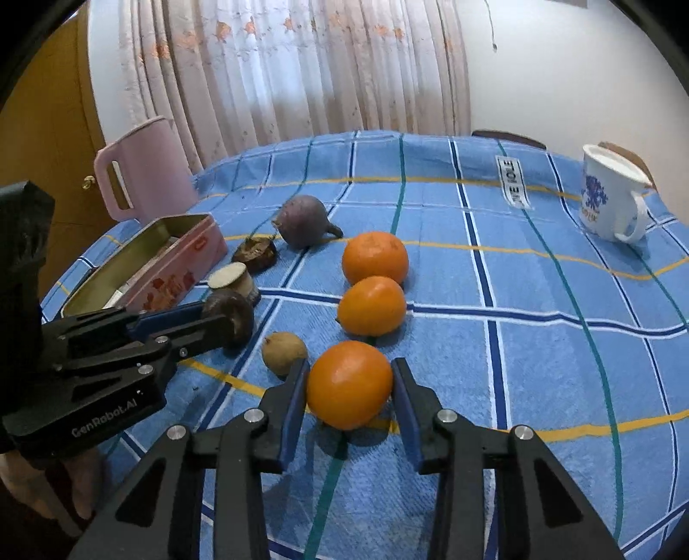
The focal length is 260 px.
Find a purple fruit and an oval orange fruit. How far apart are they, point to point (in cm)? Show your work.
Purple fruit: at (302, 222), depth ≈ 22.2 cm
Oval orange fruit: at (350, 380), depth ≈ 9.7 cm
Offset in the image plane ≈ 10.4 cm
Depth offset = 22.2 − 9.7 = 12.5 cm
Total distance = √(offset in the image plane² + depth offset²) = √(10.4² + 12.5²) = 16.3 cm
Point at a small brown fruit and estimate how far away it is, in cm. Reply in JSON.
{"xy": [280, 349], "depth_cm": 13.7}
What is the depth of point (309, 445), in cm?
11.3
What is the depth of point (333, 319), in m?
0.17
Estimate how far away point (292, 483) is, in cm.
9.8
